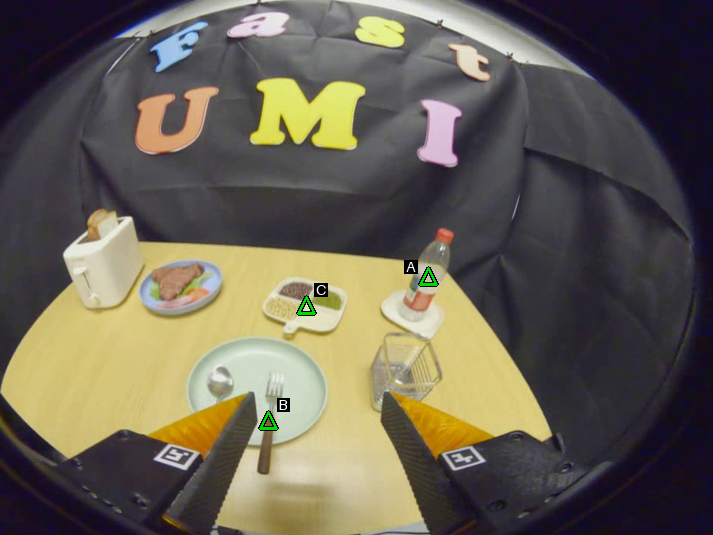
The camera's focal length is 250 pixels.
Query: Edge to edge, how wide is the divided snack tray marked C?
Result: Width-wise, the divided snack tray marked C comes in at 16.3 centimetres.
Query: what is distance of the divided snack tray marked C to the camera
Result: In camera coordinates, the divided snack tray marked C has a depth of 52.2 centimetres.
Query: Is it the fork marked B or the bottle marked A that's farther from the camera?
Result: Between the fork marked B and the bottle marked A, the greater distance from the camera belongs to the bottle.
